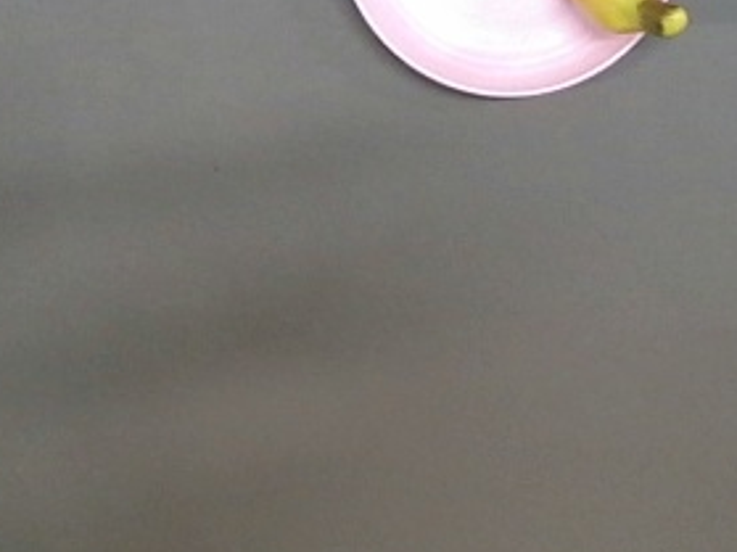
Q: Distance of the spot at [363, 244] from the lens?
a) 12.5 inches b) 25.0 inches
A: b) 25.0 inches
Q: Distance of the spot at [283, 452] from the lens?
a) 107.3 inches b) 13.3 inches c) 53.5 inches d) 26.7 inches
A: d) 26.7 inches
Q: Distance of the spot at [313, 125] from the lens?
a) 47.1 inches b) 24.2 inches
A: b) 24.2 inches
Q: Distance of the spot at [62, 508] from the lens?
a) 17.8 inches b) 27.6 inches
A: b) 27.6 inches
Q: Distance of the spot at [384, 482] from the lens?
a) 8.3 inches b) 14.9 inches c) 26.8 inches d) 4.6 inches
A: c) 26.8 inches
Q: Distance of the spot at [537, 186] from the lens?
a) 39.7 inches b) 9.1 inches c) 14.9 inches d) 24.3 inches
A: d) 24.3 inches
